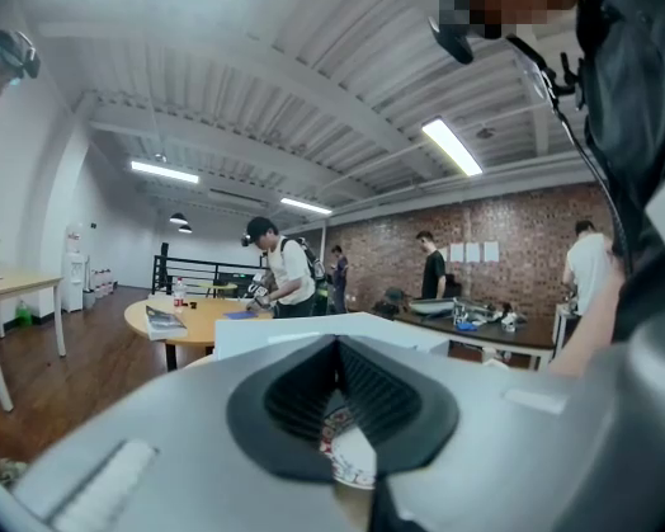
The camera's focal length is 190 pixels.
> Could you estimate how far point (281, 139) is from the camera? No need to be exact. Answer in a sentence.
It's 8 feet away.
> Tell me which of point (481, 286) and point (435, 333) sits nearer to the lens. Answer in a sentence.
Point (435, 333) is nearer the lens.
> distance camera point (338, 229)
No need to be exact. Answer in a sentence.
I'd say 17 feet.
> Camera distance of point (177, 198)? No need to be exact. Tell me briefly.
About 13 feet.
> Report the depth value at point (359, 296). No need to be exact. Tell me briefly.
15 feet from the camera.
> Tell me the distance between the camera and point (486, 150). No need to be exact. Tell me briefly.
Maybe 7 feet.
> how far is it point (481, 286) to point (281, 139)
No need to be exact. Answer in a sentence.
They're about 12 feet apart.
